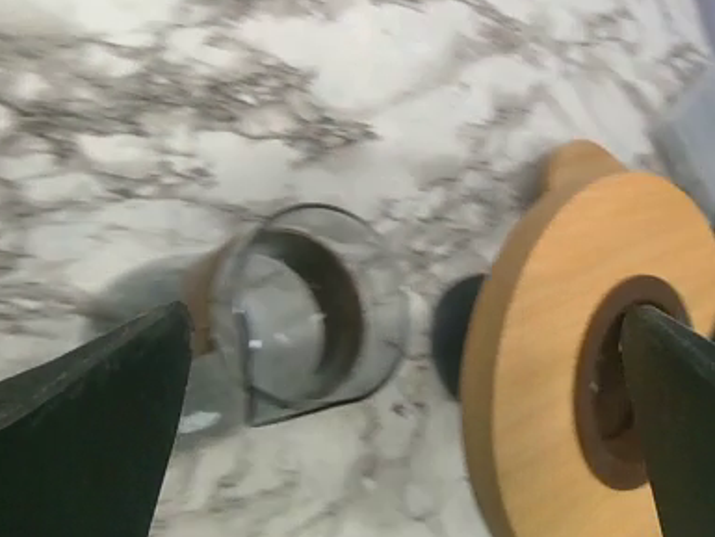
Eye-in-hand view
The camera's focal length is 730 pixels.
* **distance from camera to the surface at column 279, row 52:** 43.6 cm
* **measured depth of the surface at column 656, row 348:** 12.2 cm
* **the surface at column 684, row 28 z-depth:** 79.0 cm
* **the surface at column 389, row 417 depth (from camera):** 42.2 cm
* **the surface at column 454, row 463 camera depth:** 44.2 cm
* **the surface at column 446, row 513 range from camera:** 43.1 cm
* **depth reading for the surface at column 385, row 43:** 49.1 cm
